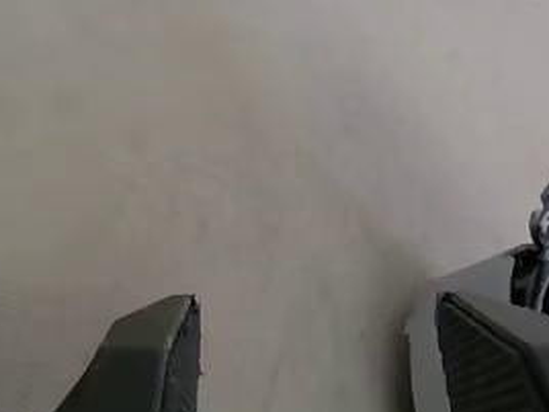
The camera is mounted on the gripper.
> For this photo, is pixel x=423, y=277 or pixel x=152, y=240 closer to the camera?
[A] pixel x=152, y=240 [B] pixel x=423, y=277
[A] pixel x=152, y=240
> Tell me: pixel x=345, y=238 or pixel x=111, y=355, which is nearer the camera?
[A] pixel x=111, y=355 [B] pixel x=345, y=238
[A] pixel x=111, y=355
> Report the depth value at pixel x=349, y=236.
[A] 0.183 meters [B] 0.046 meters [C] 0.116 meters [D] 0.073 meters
[A] 0.183 meters
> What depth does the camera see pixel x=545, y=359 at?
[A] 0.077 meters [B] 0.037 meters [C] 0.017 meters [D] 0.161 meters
[A] 0.077 meters
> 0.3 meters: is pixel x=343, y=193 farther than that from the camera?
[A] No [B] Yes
[A] No
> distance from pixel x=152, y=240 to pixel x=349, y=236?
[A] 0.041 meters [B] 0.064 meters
[B] 0.064 meters
